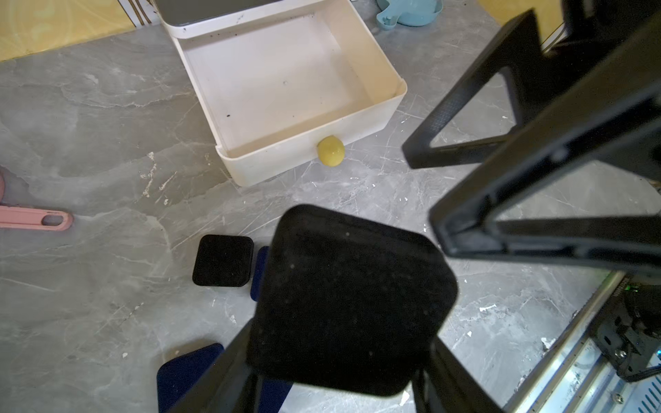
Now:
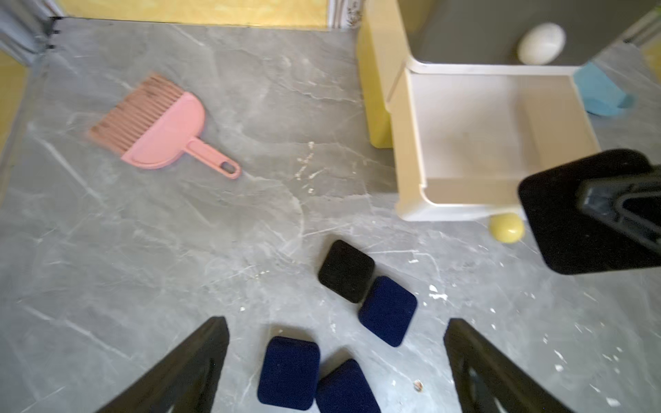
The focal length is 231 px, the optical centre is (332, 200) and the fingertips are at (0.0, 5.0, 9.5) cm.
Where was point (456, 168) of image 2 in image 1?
[284, 118]
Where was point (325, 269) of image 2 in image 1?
[197, 271]
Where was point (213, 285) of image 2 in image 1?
[79, 349]
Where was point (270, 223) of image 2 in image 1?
[129, 254]
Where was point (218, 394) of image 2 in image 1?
out of view
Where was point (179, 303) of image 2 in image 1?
[42, 390]
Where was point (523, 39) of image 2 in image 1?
out of view
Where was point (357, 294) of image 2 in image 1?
[240, 275]
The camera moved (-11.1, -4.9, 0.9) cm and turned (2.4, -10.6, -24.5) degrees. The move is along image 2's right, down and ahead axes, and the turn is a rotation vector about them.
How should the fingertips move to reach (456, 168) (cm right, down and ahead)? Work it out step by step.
In image 1: (284, 118)
Lens distortion: small
Corrected for the turn = (284, 118) rotated by (-2.4, 10.6, 24.5) degrees = (362, 126)
Parallax in x = 362 - 456 = -94 px
Pixels from centre = 362 - 332 = 30 px
Depth = (focal length * move right - pixels from centre * move ahead) / parallax = (231 * (-11.1) - 30 * 0.9) / (-94) = (-2564.1 - 27) / (-94) = -2591.1 / (-94) = 27.6 cm
Right of the camera ≈ 14.8 cm
Down from the camera ≈ -3.5 cm
From the fingertips = (right, down, depth) - fingertips = (14.8, -3.5, 27.6) - (0.0, 5.0, 9.5) = (14.8, -8.5, 18.1) cm
Between the fingers? no
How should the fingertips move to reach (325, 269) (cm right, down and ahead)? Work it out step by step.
In image 1: (197, 271)
Lens distortion: small
Corrected for the turn = (197, 271) rotated by (-2.4, 10.6, 24.5) degrees = (230, 225)
Parallax in x = 230 - 325 = -95 px
Pixels from centre = 230 - 332 = -102 px
Depth = (focal length * move right - pixels from centre * move ahead) / parallax = (231 * (-11.1) - (-102) * 0.9) / (-95) = (-2564.1 - (-91.8)) / (-95) = -2472.3 / (-95) = 26.0 cm
Right of the camera ≈ -0.8 cm
Down from the camera ≈ 7.3 cm
From the fingertips = (right, down, depth) - fingertips = (-0.8, 7.3, 26.0) - (0.0, 5.0, 9.5) = (-0.8, 2.3, 16.5) cm
Between the fingers? no
